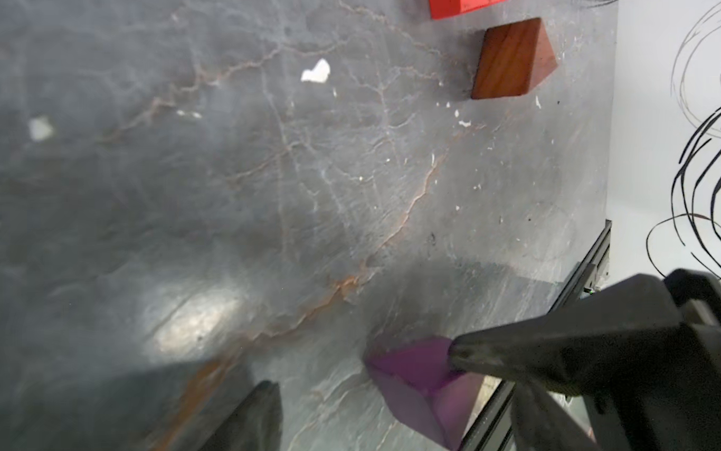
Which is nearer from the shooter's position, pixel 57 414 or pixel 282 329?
pixel 57 414

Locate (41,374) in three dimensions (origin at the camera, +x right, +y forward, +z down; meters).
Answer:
(-0.056, 0.072, 0.024)

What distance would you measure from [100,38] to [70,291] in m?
0.044

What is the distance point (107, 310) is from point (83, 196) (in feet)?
0.071

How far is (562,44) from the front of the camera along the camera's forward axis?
29.4 centimetres

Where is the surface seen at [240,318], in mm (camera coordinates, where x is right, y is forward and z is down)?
(-31, 99, 22)

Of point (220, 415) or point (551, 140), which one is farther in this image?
point (551, 140)

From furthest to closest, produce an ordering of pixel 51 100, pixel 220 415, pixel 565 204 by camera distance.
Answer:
pixel 565 204 > pixel 220 415 > pixel 51 100

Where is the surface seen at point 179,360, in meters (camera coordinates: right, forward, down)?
(-0.041, 0.089, 0.029)

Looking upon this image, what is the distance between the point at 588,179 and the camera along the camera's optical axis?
1.437ft

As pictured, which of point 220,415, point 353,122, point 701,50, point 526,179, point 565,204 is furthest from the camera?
point 701,50

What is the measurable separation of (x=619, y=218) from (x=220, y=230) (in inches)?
28.80

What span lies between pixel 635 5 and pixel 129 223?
2.508 ft

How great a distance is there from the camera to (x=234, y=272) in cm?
9.6

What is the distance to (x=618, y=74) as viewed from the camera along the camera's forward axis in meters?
0.564

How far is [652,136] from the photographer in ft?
1.812

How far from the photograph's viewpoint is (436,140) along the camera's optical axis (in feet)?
0.518

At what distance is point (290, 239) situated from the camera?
10.7cm

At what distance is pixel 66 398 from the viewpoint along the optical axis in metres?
0.075

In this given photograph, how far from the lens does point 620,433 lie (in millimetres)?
138

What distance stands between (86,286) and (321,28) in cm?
8.3

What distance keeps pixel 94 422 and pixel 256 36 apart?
86 mm
